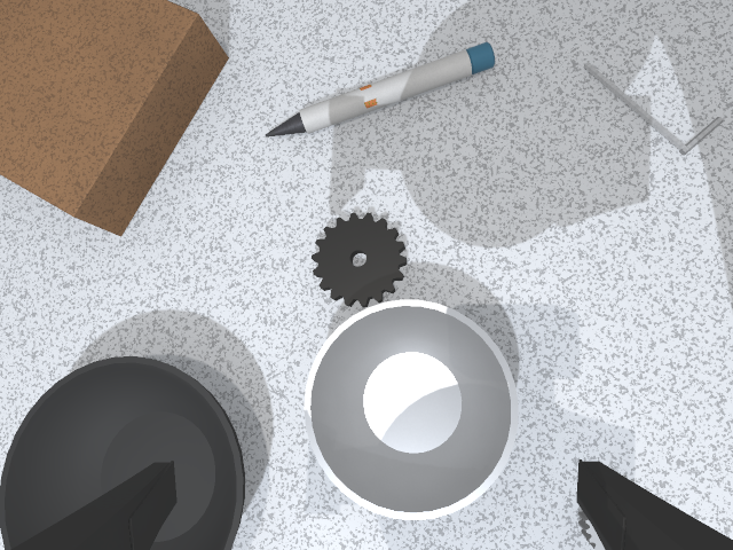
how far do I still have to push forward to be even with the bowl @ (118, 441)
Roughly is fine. 14 centimetres
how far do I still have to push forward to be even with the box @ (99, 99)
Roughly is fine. 17 centimetres
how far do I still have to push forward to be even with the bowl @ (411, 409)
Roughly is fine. 13 centimetres
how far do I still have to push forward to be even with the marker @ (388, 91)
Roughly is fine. 18 centimetres
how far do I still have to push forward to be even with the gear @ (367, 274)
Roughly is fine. 15 centimetres
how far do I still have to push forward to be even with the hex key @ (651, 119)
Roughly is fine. 16 centimetres
